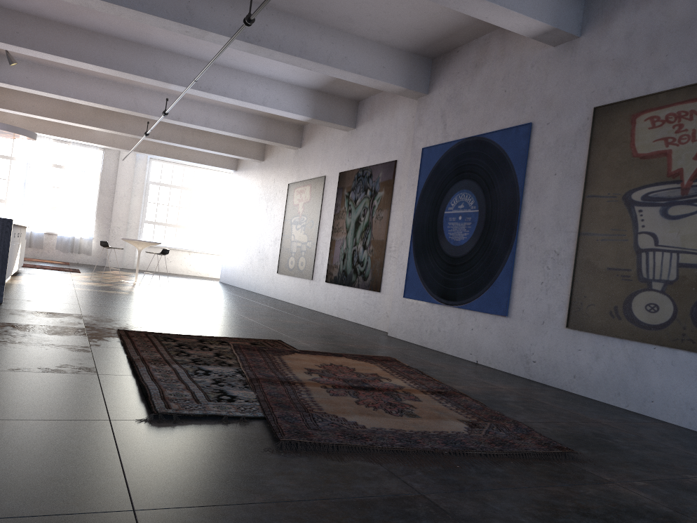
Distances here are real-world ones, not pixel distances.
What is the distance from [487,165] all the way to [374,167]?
352 cm

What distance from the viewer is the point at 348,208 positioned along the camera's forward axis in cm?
1136

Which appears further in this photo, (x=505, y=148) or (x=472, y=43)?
(x=472, y=43)

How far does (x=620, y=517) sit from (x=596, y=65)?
4679 millimetres

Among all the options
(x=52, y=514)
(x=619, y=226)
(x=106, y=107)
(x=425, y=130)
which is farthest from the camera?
(x=106, y=107)

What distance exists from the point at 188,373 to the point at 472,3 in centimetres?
415

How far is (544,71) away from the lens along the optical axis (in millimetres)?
6587

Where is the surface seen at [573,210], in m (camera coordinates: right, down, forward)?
(2.18, -0.50, 5.95)

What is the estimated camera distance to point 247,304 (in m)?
11.7

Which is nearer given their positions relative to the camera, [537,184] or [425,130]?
[537,184]

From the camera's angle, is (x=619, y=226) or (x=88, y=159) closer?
(x=619, y=226)

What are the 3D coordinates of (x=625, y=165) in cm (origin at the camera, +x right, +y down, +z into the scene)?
(245, -85, 543)

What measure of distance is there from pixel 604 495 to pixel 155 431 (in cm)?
210

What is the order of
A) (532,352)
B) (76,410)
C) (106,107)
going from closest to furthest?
(76,410)
(532,352)
(106,107)

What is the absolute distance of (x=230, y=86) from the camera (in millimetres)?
10530

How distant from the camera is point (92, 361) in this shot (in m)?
4.47

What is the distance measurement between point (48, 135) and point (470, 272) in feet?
46.7

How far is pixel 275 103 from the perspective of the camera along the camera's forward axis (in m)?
10.9

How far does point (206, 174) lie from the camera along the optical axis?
22.0 m

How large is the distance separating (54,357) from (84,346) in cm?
60

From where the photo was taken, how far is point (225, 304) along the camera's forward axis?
1101cm

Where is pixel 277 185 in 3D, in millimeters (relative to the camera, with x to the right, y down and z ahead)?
(-1749, -1863, 15431)

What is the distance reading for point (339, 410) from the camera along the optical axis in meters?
3.67
